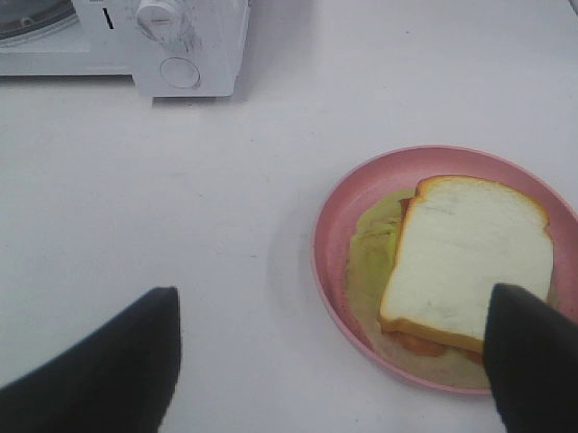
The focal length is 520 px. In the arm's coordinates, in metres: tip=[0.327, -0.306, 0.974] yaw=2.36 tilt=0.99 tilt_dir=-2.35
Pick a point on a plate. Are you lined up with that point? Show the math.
Plate: at (344, 208)
Going straight down, the gripper lands: below the picture
Offset right in the picture ≈ 0.016 m
Offset up in the picture ≈ 0.191 m
Picture right, in the arm's axes = (cos(yaw), sin(yaw)) = (cos(2.36), sin(2.36)) = (-0.710, 0.704)
Picture up, in the arm's axes = (-sin(yaw), cos(yaw)) = (-0.704, -0.710)
Move = offset right * picture right + offset up * picture up = 0.016 * (-0.710, 0.704) + 0.191 * (-0.704, -0.710) = (-0.146, -0.124) m
Goal = tip + move = (0.327, -0.306) + (-0.146, -0.124) = (0.181, -0.430) m
Distance to move = sqrt((-0.146)^2 + (-0.124)^2) = 0.192 m
Lined up (within 0.02 m)? 0.192 >= 0.02, so no
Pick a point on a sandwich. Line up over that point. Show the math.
Sandwich: at (469, 256)
Going straight down, the gripper lands: below the picture
Offset right in the picture ≈ 0.099 m
Offset up in the picture ≈ 0.126 m
Picture right, in the arm's axes = (cos(yaw), sin(yaw)) = (cos(2.36), sin(2.36)) = (-0.710, 0.704)
Picture up, in the arm's axes = (-sin(yaw), cos(yaw)) = (-0.704, -0.710)
Move = offset right * picture right + offset up * picture up = 0.099 * (-0.710, 0.704) + 0.126 * (-0.704, -0.710) = (-0.159, -0.020) m
Goal = tip + move = (0.327, -0.306) + (-0.159, -0.020) = (0.168, -0.326) m
Distance to move = sqrt((-0.159)^2 + (-0.020)^2) = 0.160 m
Lined up before the move (within 0.02 m)? 0.160 >= 0.02, so no
